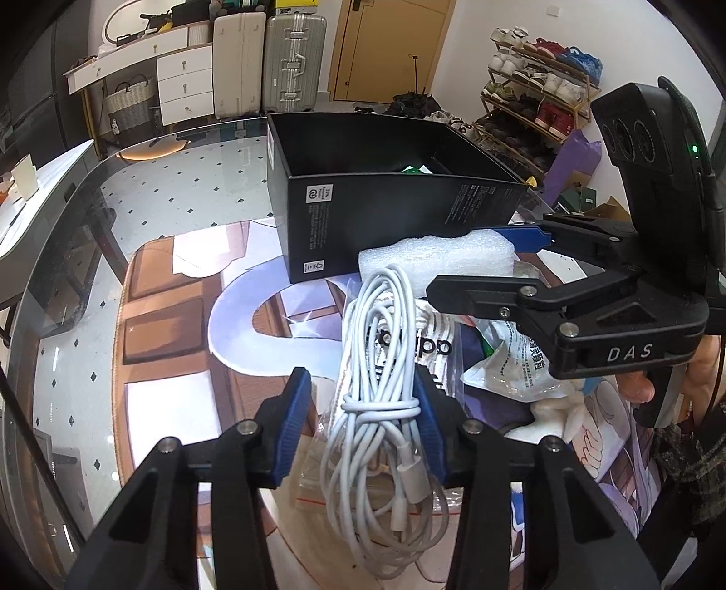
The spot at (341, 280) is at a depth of 179 mm.
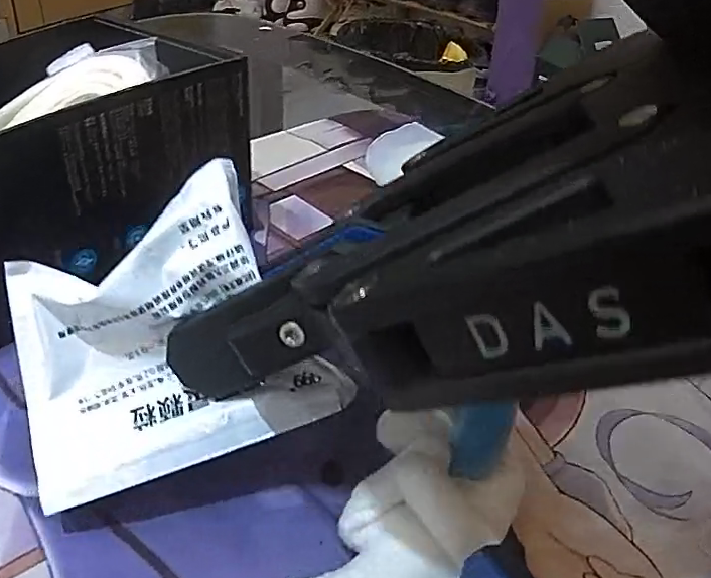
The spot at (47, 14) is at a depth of 2002 mm.
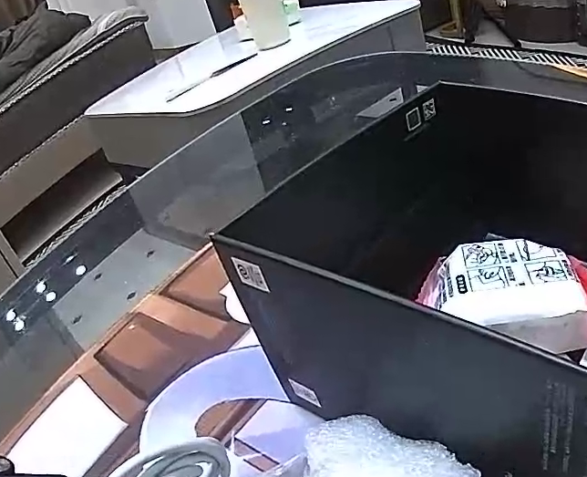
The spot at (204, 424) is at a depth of 204 mm.
